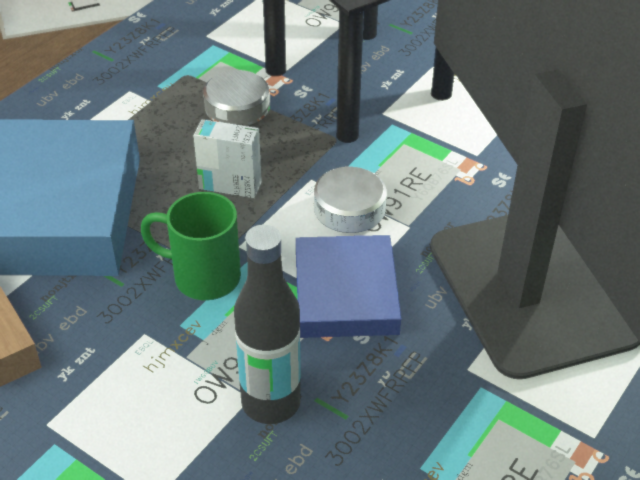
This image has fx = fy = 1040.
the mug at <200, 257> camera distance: 109 cm
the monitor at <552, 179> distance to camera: 99 cm
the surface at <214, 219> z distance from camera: 114 cm
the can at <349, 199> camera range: 120 cm
